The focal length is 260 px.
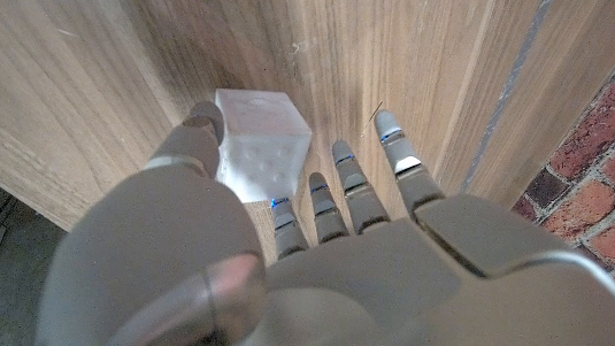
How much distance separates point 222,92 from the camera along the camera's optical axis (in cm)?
16.8

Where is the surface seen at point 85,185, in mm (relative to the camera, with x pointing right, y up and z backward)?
(-153, -8, -174)

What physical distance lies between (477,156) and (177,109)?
0.43 metres

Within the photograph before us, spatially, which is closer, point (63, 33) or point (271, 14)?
point (63, 33)

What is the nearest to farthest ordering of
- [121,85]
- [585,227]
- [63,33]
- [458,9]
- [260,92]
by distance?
[63,33]
[121,85]
[260,92]
[458,9]
[585,227]

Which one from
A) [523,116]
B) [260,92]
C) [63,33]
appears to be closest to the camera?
[63,33]

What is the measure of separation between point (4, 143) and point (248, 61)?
0.14 meters

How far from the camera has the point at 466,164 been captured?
0.41 metres

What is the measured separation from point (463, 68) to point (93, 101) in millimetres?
315

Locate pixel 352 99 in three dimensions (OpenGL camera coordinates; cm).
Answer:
(4.0, 6.0, -22.9)

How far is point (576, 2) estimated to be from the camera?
0.918 feet

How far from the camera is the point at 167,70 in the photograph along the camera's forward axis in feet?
0.51

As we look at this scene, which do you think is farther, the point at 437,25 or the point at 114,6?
the point at 437,25

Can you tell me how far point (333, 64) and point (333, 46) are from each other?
0.01 meters

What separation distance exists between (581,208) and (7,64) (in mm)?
843

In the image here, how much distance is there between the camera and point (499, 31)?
0.26 m

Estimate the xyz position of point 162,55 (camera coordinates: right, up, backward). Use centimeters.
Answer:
(-8.4, 6.2, -14.9)

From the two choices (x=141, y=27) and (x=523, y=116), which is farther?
(x=523, y=116)

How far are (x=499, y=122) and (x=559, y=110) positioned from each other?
155 millimetres

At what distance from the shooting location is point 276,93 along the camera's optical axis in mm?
188

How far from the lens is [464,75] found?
0.904ft

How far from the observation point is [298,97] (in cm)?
20.4

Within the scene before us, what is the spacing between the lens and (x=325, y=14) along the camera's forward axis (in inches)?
6.89
